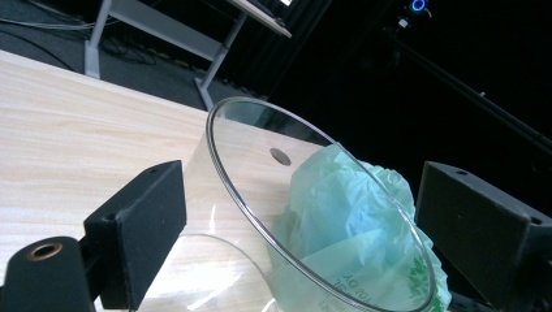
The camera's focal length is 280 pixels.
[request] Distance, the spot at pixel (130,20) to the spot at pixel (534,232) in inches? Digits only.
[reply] 81.9
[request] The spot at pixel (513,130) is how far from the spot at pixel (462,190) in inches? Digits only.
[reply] 57.0
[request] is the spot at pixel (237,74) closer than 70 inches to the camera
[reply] nope
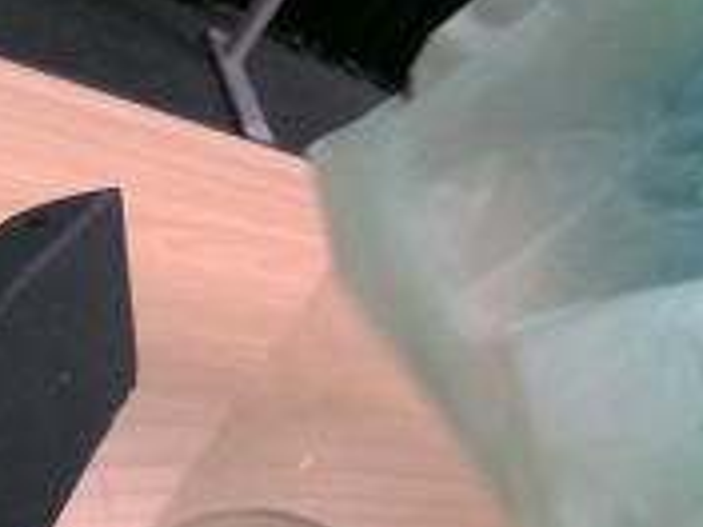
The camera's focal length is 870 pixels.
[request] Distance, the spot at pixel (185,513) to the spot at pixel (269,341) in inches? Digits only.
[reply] 4.3
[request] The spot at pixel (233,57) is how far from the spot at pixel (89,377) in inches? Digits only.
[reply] 94.4
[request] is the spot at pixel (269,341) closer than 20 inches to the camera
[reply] yep
